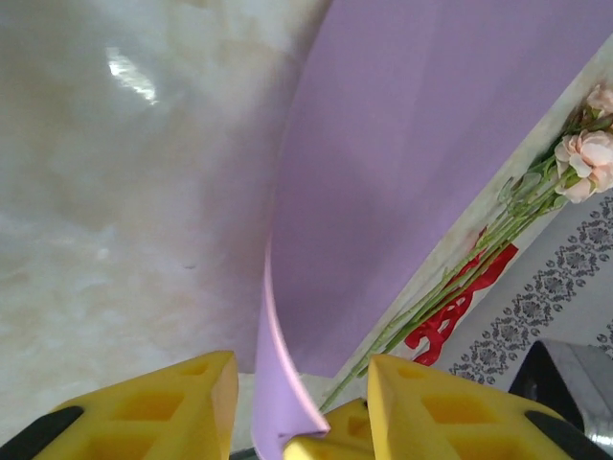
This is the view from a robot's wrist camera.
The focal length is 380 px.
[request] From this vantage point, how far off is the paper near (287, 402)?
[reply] 148 mm
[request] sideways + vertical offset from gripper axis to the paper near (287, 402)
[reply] left 6 mm, then down 53 mm
